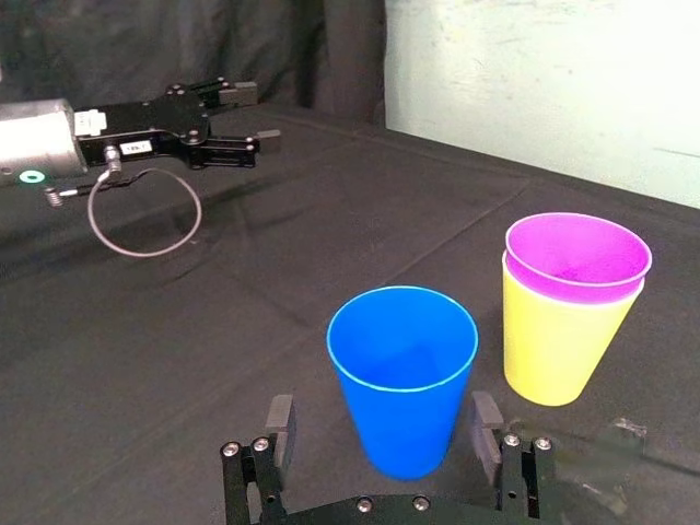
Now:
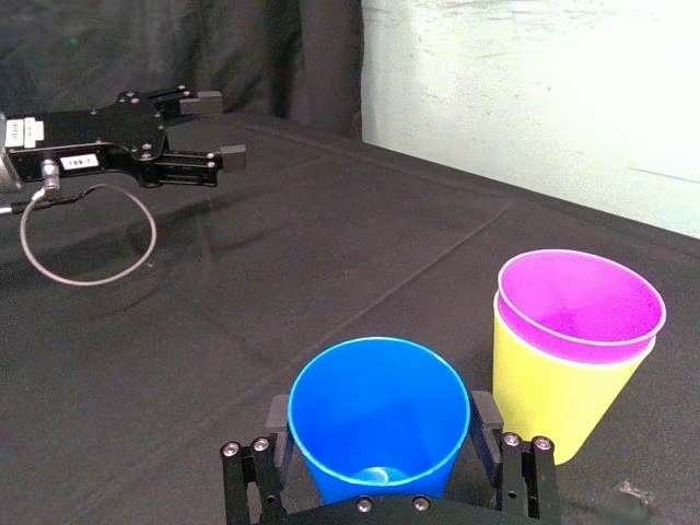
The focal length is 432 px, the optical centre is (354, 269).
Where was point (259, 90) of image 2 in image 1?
[286, 81]
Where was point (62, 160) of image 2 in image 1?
[122, 146]
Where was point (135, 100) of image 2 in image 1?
[181, 91]
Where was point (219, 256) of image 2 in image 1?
[255, 234]
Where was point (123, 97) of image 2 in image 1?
[170, 90]
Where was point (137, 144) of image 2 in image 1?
[185, 131]
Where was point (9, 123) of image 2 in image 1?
[76, 114]
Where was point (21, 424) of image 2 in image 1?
[95, 372]
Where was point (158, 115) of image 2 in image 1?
[201, 104]
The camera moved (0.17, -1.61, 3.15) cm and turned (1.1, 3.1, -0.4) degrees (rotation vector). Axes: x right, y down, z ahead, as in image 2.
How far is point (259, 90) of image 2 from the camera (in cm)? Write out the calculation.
In image 1: (286, 81)
Lens distortion: small
Corrected for the turn = (286, 81) rotated by (-1.1, -3.1, 0.4) degrees = (264, 88)
Parallax in x = 264 − 259 = 5 px, too small to triangulate
Depth ≈ 80.7 cm
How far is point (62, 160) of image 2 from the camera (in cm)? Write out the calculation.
In image 1: (122, 146)
Lens distortion: small
Corrected for the turn = (122, 146) rotated by (-1.1, -3.1, 0.4) degrees = (93, 149)
Parallax in x = 93 − 62 = 31 px
Pixels from centre = 93 − 354 = -261 px
Depth = (focal length × move right − pixels from centre × move ahead) ÷ parallax = (432 × 0.17 − (-261) × 3.15) ÷ 31 = (73.44 − (-822.15)) ÷ 31 = 895.59 ÷ 31 = 28.9 cm
